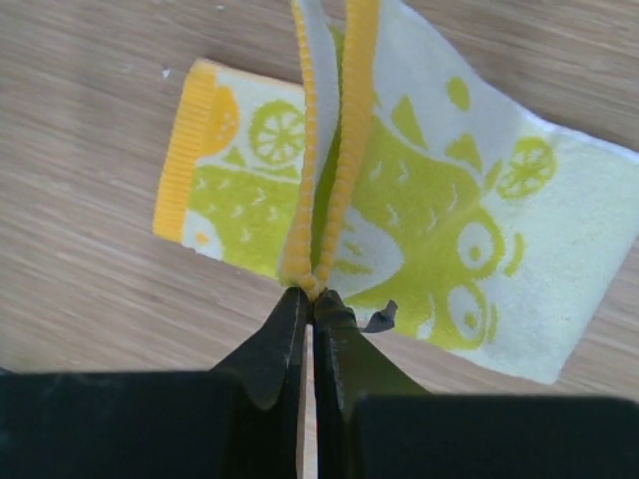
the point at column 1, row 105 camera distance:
0.343 metres
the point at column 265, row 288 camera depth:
0.334 metres
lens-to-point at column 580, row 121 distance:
0.266 metres
